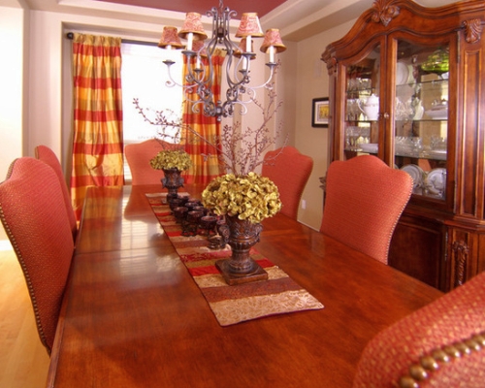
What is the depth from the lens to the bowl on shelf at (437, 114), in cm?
243.8
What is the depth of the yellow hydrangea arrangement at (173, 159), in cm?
241.2
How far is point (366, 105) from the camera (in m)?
2.924
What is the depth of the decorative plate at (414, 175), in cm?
262.9
